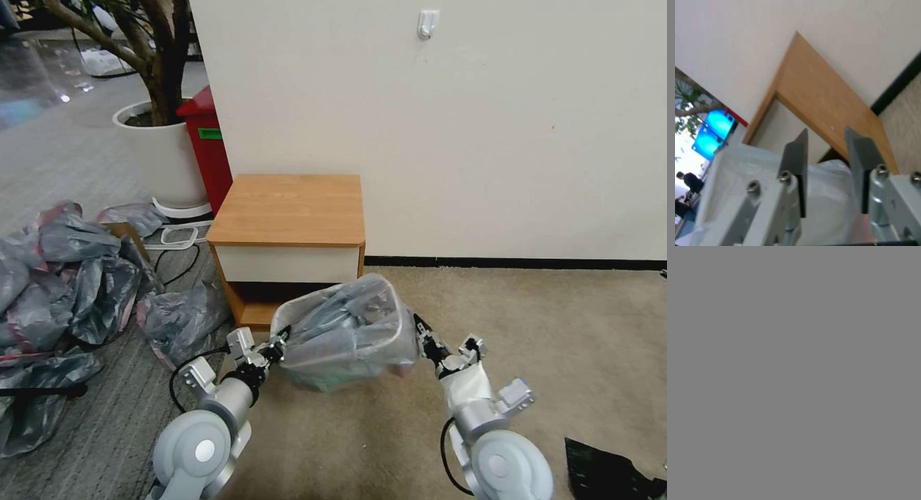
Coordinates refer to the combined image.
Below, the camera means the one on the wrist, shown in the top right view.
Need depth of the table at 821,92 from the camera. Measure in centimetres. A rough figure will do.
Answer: 45
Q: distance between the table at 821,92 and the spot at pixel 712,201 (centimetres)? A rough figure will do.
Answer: 34
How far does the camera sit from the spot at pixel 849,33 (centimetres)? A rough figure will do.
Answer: 59
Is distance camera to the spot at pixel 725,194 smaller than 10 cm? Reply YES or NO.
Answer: NO
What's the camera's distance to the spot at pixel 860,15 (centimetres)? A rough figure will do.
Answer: 56
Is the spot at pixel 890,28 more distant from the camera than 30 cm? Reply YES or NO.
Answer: YES
